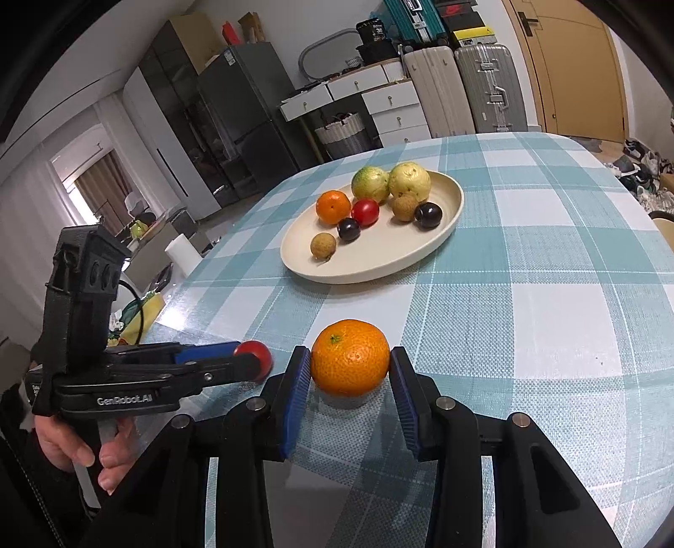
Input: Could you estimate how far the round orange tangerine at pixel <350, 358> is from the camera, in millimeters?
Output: Around 113 millimeters
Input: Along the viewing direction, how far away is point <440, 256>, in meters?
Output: Around 0.207 meters
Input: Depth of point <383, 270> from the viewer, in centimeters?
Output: Around 19.3 centimeters
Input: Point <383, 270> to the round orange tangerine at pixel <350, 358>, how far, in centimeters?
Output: Around 9.6 centimeters
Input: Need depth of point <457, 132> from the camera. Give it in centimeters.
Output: Around 149.4 centimeters
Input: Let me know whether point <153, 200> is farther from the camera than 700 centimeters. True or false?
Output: False
